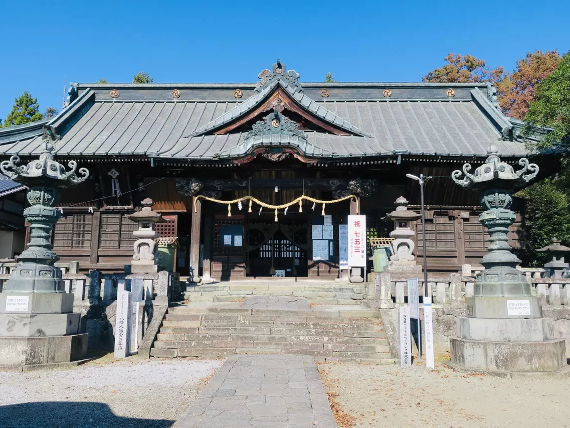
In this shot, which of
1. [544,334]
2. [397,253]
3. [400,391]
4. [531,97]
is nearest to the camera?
[400,391]

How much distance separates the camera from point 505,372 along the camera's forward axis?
781 centimetres

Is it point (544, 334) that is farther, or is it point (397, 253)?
point (397, 253)

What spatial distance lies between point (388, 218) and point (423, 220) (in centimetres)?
241

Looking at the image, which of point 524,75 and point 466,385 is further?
point 524,75

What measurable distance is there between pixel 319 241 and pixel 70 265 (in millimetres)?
9164

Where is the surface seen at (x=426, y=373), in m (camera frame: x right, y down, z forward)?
(2.67, 3.01, 8.25)

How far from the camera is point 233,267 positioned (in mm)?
17592

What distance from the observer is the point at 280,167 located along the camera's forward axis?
55.2ft

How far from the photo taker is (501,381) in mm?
7564

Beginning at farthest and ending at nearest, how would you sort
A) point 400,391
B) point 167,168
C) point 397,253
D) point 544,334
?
point 167,168
point 397,253
point 544,334
point 400,391

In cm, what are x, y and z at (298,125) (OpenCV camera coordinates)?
(51, -349, 1710)

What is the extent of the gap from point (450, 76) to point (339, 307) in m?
29.4

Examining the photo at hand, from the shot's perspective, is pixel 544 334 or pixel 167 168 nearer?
pixel 544 334

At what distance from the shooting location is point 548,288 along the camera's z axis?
439 inches

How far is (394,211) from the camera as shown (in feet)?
44.5

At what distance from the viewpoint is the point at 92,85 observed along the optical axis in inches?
849

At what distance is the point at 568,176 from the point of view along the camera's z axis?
66.3ft

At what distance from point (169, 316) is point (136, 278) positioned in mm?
1447

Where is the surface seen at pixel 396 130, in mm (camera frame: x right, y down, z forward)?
(4716, -3531, 18535)

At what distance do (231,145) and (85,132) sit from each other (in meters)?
6.49

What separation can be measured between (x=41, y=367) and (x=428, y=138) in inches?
602

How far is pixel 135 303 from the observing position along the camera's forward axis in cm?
1041
